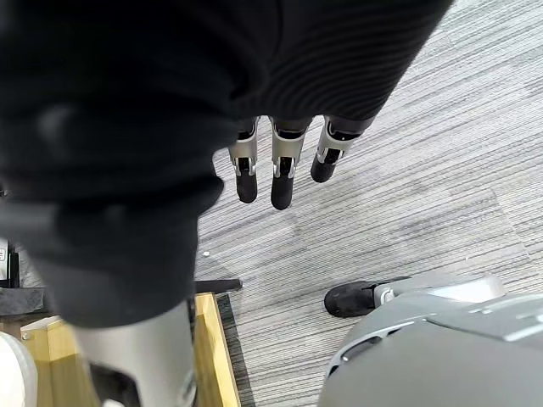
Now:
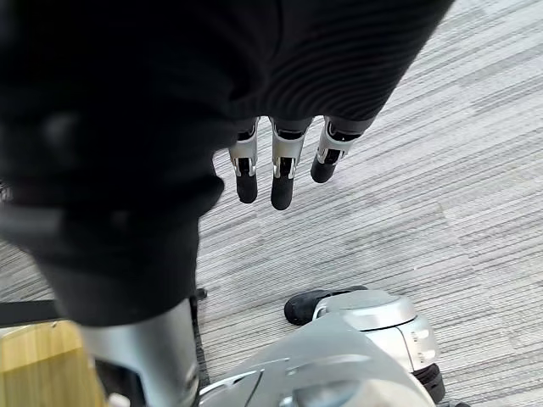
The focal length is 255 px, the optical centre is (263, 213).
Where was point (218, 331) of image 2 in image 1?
[254, 322]
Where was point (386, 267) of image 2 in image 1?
[435, 257]
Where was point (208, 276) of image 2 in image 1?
[243, 267]
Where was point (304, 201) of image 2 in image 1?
[343, 189]
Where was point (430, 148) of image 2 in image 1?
[482, 132]
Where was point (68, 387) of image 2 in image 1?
hidden
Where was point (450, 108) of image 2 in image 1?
[501, 89]
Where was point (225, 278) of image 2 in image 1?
[260, 269]
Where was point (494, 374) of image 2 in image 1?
out of view
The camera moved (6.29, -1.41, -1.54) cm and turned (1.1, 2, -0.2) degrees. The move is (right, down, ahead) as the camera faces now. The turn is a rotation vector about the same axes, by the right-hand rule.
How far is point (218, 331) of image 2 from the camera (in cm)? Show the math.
In image 1: (254, 322)
Lens distortion: small
Corrected for the turn = (254, 322) rotated by (-1.1, -2, 0.2) degrees = (245, 328)
Shift in x = 245 − 218 = 27 px
Pixels from centre = 245 − 263 = -18 px
Depth = (focal length × move right − pixels from centre × move ahead) / shift = (255 × 6.29 − (-18) × (-1.54)) / 27 = (1603.95 − 27.72) / 27 = 1576.23 / 27 = 58.4 cm
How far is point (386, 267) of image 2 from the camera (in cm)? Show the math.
In image 1: (435, 257)
Lens distortion: small
Corrected for the turn = (435, 257) rotated by (-1.1, -2, 0.2) degrees = (423, 262)
Shift in x = 423 − 386 = 37 px
Pixels from centre = 423 − 263 = 160 px
Depth = (focal length × move right − pixels from centre × move ahead) / shift = (255 × 6.29 − 160 × (-1.54)) / 37 = (1603.95 − (-246.4)) / 37 = 1850.35 / 37 = 50.0 cm
